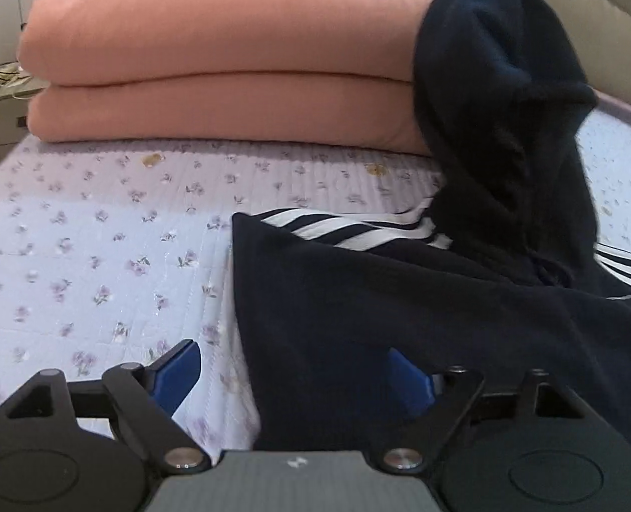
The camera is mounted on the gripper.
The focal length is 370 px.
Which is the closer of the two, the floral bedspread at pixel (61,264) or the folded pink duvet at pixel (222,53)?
The floral bedspread
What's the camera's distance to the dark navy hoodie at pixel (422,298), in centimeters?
Roughly 25.3 cm
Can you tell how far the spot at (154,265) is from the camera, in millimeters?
Roughly 255 mm
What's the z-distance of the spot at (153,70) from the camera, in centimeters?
Roughly 30.5 cm
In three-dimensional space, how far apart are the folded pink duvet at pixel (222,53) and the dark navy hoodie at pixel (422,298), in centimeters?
Roughly 27.3 cm
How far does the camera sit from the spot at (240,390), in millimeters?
Roughly 204 mm
